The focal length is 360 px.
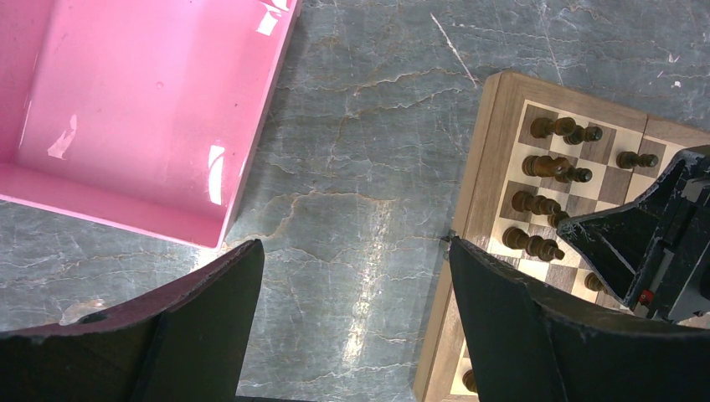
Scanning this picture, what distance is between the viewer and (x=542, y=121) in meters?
0.28

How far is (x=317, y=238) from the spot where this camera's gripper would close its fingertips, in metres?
0.14

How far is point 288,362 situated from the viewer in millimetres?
297

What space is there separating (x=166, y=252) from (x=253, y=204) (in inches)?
2.83

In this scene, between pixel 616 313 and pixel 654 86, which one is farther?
pixel 654 86

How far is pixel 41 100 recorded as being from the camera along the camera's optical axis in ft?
0.76

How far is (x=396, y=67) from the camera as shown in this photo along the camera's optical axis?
0.28 meters

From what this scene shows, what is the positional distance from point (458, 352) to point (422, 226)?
0.359ft

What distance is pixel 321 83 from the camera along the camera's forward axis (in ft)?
0.89

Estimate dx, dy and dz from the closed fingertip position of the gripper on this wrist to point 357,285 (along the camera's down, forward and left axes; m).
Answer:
(0.051, 0.151, 0.001)

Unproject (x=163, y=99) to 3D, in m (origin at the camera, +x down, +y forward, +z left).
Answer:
(-0.071, 0.247, 0.135)

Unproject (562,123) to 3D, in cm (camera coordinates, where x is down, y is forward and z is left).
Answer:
(-5.9, 27.0, -15.2)

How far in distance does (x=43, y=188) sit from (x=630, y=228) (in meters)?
0.35

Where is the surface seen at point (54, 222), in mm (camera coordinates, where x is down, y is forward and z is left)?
(14, 246, 211)

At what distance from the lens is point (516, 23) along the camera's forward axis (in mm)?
297

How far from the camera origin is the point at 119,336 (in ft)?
0.20

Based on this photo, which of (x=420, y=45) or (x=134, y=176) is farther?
(x=420, y=45)

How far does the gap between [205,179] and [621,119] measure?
33.9cm

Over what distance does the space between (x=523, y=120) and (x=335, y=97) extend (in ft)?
0.49

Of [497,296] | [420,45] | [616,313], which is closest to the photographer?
[616,313]

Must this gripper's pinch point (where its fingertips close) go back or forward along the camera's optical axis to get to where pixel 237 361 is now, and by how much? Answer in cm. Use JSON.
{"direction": "back", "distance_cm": 3.3}

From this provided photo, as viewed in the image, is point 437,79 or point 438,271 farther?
point 438,271

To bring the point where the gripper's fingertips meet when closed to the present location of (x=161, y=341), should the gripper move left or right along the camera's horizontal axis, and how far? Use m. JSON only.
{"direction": "left", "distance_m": 0.038}

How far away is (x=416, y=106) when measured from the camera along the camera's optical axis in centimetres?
28.9

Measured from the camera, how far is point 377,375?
317mm

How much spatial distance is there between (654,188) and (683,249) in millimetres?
36

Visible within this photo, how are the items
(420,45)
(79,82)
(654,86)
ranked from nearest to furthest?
(79,82) < (420,45) < (654,86)
